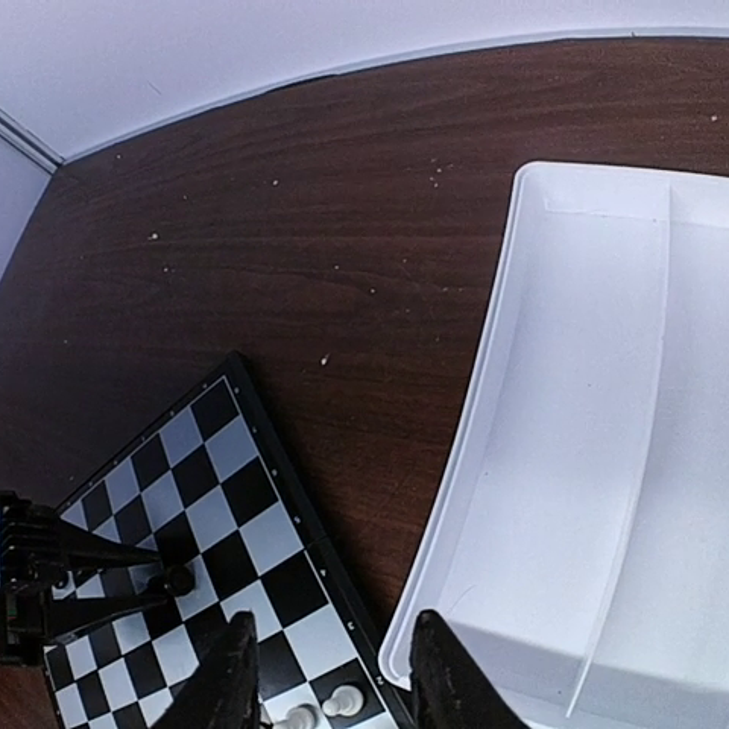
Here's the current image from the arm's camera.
so is the white tray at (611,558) left of the tool tip or what
Answer yes or no.
no
What is the distance between the camera and the white tray?
199 mm
